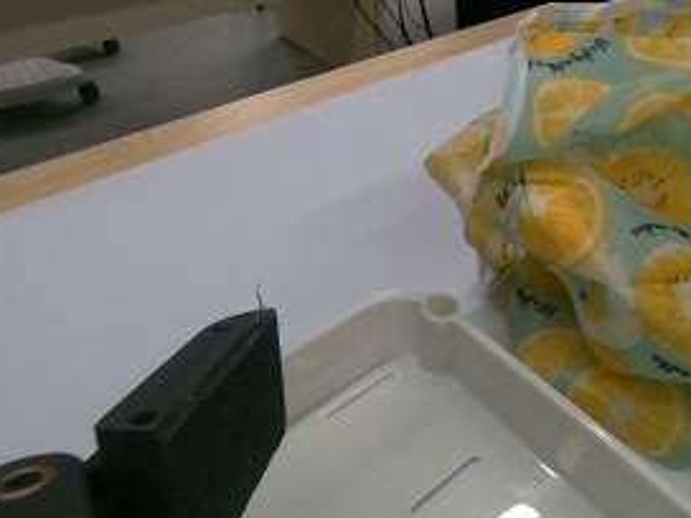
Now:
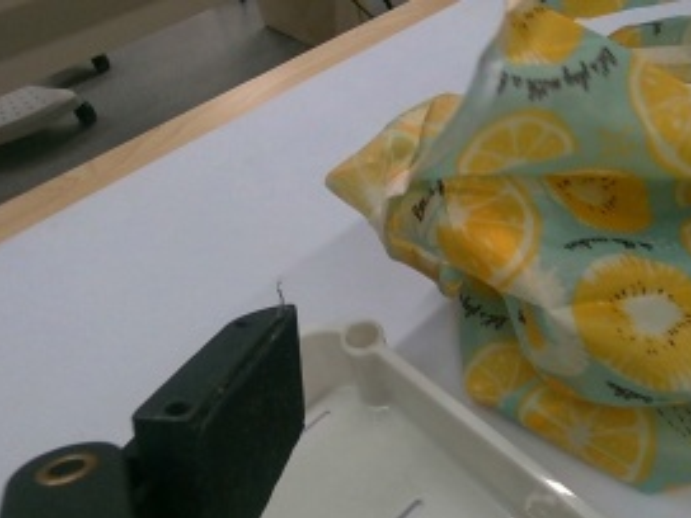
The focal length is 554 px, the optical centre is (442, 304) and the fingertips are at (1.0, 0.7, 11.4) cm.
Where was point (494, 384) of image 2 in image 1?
[545, 363]
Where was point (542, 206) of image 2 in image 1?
[610, 197]
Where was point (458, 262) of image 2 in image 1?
[535, 245]
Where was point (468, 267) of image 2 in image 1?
[543, 250]
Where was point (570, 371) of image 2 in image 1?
[622, 344]
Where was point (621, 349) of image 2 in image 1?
[670, 327]
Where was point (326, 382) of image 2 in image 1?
[391, 348]
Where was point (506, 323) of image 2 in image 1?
[563, 310]
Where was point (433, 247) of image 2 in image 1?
[512, 231]
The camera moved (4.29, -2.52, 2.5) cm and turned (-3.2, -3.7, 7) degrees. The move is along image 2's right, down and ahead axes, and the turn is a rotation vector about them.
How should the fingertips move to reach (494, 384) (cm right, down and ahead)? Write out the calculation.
In image 1: (545, 363)
Lens distortion: small
Without the rotation = (545, 363) rotated by (3.2, 3.7, -7) degrees = (587, 317)
Shift in x = 587 − 494 = 93 px
Pixels from centre = 587 − 442 = 145 px
Depth = (focal length × move right − pixels from centre × move ahead) ÷ shift = (554 × 4.29 − 145 × 2.5) ÷ 93 = (2376.66 − 362.5) ÷ 93 = 2014.16 ÷ 93 = 21.7 cm
Right of the camera = (x − centre x) × depth ÷ focal length = (494 − 442) × 21.7 ÷ 554 = 2.0 cm
Down from the camera = (y − centre y) × depth ÷ focal length = (384 − 304) × 21.7 ÷ 554 = 3.1 cm
From the fingertips = (right, down, depth) − fingertips = (2.0, 3.1, 21.7) − (1.0, 0.7, 11.4) = (1.0, 2.4, 10.3) cm
Between the fingers? no
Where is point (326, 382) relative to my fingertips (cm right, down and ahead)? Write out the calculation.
In image 1: (391, 348)
Lens distortion: small
Without the rotation = (391, 348) rotated by (3.2, 3.7, -7) degrees = (431, 321)
Shift in x = 431 − 326 = 105 px
Pixels from centre = 431 − 442 = -11 px
Depth = (focal length × move right − pixels from centre × move ahead) ÷ shift = (554 × 4.29 − (-11) × 2.5) ÷ 105 = (2376.66 − (-27.5)) ÷ 105 = 2404.16 ÷ 105 = 22.9 cm
Right of the camera = (x − centre x) × depth ÷ focal length = (326 − 442) × 22.9 ÷ 554 = -4.8 cm
Down from the camera = (y − centre y) × depth ÷ focal length = (382 − 304) × 22.9 ÷ 554 = 3.2 cm
From the fingertips = (right, down, depth) − fingertips = (-4.8, 3.2, 22.9) − (1.0, 0.7, 11.4) = (-5.8, 2.5, 11.5) cm
Between the fingers? no
